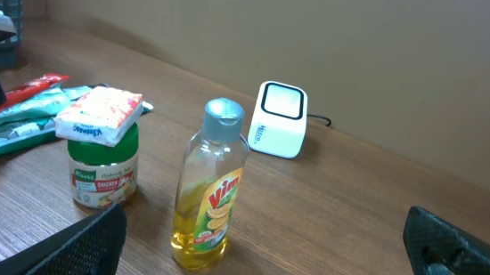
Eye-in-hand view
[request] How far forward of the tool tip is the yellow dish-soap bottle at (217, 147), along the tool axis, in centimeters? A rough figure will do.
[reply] 12
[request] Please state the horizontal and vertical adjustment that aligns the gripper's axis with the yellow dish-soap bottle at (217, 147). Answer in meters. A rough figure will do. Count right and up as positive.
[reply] (-0.04, -0.05)
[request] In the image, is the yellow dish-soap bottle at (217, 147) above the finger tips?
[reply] yes
